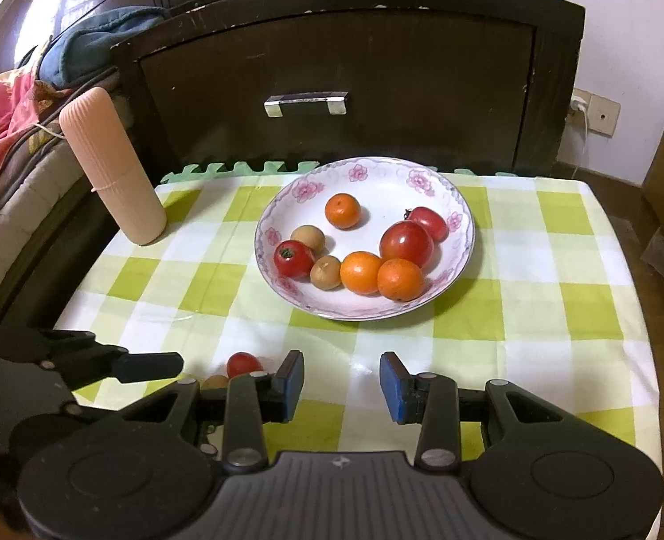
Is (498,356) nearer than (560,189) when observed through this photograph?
Yes

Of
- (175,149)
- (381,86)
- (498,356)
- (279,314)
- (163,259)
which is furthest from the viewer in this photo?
(175,149)

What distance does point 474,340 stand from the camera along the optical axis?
222 mm

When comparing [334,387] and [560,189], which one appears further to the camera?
[560,189]

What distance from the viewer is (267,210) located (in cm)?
29.6

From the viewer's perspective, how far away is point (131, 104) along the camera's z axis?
0.371 meters

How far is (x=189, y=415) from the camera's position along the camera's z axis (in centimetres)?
7.3

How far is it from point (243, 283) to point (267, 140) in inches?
7.60

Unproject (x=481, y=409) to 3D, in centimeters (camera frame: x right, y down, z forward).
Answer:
(4.7, 4.3, 8.9)

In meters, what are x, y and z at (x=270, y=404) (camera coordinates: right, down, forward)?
(-0.020, 0.043, 0.098)

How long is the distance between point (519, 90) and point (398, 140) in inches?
5.67

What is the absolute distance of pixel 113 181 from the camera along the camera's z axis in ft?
0.891

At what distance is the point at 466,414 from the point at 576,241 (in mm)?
259

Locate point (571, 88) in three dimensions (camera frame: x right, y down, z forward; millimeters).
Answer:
(228, -178, 220)

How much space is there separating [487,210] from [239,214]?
0.258 meters

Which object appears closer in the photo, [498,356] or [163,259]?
[498,356]

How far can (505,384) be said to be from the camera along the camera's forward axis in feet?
0.292

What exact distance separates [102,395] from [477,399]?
0.988 ft

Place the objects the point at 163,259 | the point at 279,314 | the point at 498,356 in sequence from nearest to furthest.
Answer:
the point at 498,356
the point at 279,314
the point at 163,259

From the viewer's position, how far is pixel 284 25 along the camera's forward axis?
26.1cm

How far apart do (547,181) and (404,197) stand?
16.6 centimetres

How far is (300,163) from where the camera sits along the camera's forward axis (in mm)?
390

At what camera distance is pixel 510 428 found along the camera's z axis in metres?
0.060
